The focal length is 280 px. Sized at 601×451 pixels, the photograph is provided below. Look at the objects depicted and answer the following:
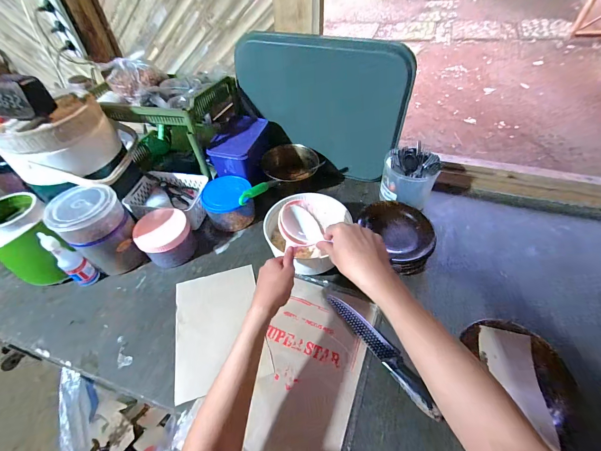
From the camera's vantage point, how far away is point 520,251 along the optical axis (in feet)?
2.413

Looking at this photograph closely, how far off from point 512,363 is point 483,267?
24.8 cm

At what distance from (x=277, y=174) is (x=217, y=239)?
0.916 ft

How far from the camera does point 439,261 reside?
28.04 inches

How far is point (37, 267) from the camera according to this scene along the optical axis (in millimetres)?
668

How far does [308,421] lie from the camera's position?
505 millimetres

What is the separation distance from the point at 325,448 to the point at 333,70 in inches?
34.52

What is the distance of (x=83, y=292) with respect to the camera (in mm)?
707

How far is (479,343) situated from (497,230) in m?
0.363

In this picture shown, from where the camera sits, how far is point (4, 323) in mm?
642

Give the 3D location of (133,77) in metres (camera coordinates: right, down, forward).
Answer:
(-0.491, -0.437, 0.832)

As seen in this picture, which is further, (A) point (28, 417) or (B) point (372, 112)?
(A) point (28, 417)

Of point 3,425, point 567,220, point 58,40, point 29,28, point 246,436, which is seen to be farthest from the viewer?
point 3,425

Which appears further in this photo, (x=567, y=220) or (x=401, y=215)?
(x=567, y=220)

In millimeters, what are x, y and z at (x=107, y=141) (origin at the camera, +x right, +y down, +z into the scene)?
(-492, -215, 722)

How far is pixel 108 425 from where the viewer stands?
3.430 feet

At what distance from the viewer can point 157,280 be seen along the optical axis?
27.96 inches

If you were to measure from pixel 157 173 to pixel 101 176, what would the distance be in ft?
0.533

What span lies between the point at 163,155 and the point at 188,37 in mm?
402

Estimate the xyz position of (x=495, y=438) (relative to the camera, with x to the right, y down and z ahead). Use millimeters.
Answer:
(201, 219, 291)

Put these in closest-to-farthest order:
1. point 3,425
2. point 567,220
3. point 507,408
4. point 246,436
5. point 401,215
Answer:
point 507,408
point 246,436
point 401,215
point 567,220
point 3,425

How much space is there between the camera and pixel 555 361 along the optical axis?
0.531 meters

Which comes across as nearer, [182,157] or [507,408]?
[507,408]
